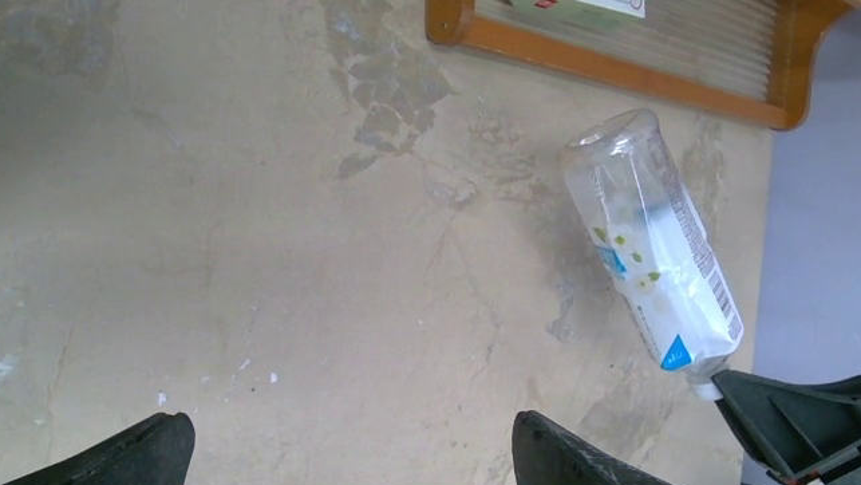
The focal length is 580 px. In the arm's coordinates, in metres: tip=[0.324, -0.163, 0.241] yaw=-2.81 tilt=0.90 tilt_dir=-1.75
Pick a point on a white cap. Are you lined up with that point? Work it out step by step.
White cap: pixel (706, 391)
Going straight down, the gripper lands at: (160, 339)
Offset right in the image: about 0.343 m
Offset up in the image: about -0.042 m
Image right, in the arm's axes = (cos(yaw), sin(yaw)) = (cos(-2.81), sin(-2.81)) = (-0.946, -0.326)
Image up, in the arm's axes = (-sin(yaw), cos(yaw)) = (0.326, -0.946)
Move = offset right * image right + offset up * image up = 0.343 * (-0.946, -0.326) + (-0.042) * (0.326, -0.946) = (-0.338, -0.072) m
New position = tip + move = (0.324, -0.163) + (-0.338, -0.072) = (-0.014, -0.235) m
Length of the move = sqrt((-0.338)^2 + (-0.072)^2) = 0.346 m
Lined up (within 0.02 m)? 0.346 >= 0.02, so no
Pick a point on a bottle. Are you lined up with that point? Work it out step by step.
Bottle: pixel (635, 206)
Going straight down, the gripper lands at: (160, 339)
Offset right in the image: about 0.252 m
Offset up in the image: about 0.081 m
Image right, in the arm's axes = (cos(yaw), sin(yaw)) = (cos(-2.81), sin(-2.81)) = (-0.946, -0.326)
Image up, in the arm's axes = (-sin(yaw), cos(yaw)) = (0.326, -0.946)
Move = offset right * image right + offset up * image up = 0.252 * (-0.946, -0.326) + 0.081 * (0.326, -0.946) = (-0.212, -0.159) m
New position = tip + move = (0.324, -0.163) + (-0.212, -0.159) = (0.112, -0.322) m
Length of the move = sqrt((-0.212)^2 + (-0.159)^2) = 0.265 m
Lined up (within 0.02 m)? 0.265 >= 0.02, so no
